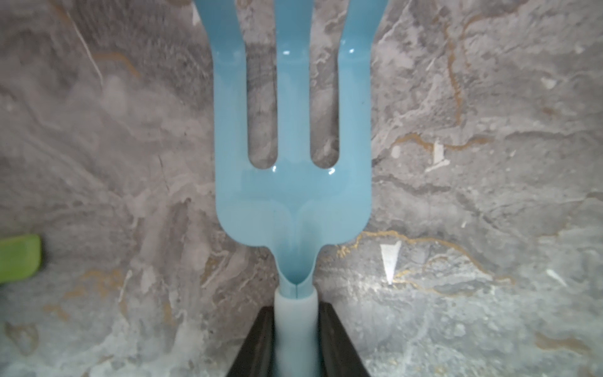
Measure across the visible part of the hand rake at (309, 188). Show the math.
Actual size ≈ 6.6 cm
Edge pixels: (215, 188), (371, 188)
Size in pixels = 371 - 215 = 156 px
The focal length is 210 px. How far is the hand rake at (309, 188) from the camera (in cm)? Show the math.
Distance = focal length · actual size / size in pixels = 210 · 6.6 / 156 = 8.9 cm
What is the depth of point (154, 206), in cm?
8.8
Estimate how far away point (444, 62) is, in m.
0.09
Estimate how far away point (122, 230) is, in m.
0.09
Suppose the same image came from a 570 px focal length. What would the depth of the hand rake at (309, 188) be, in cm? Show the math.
Distance = focal length · actual size / size in pixels = 570 · 6.6 / 156 = 24.1 cm
